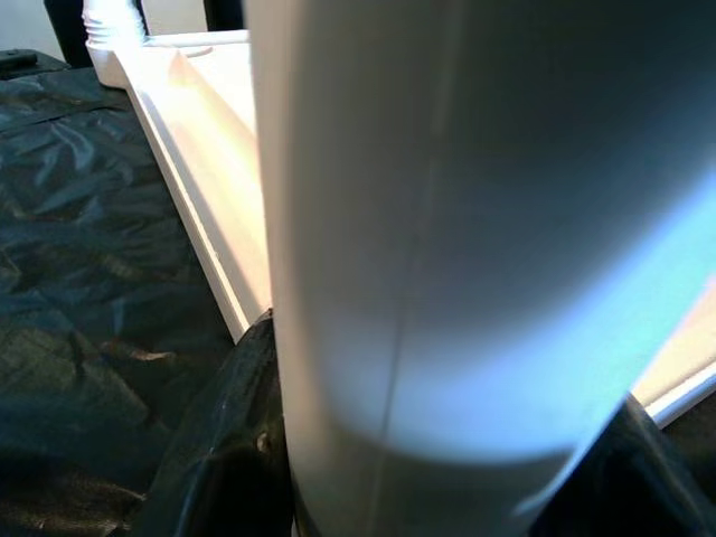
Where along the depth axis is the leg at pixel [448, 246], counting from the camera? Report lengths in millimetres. around 51 millimeters
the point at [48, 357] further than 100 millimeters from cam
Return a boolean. true
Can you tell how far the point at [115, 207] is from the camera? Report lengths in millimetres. around 229 millimeters
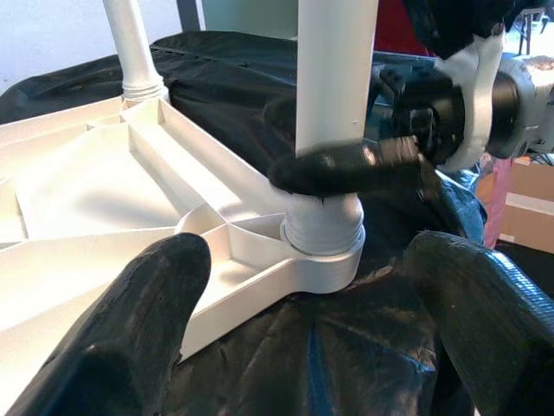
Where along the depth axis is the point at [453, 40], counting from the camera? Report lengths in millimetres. around 178 millimeters
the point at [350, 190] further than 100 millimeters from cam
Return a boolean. true
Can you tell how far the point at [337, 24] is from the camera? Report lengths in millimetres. around 150 millimeters
